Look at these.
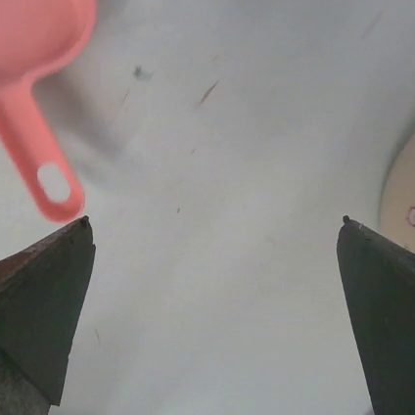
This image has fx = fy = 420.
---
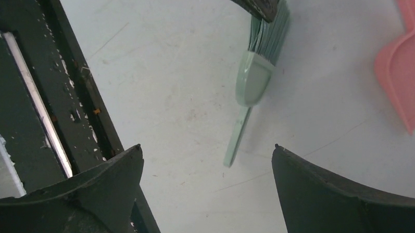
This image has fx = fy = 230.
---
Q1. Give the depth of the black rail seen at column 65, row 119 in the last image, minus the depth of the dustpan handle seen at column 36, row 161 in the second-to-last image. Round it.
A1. 7 centimetres

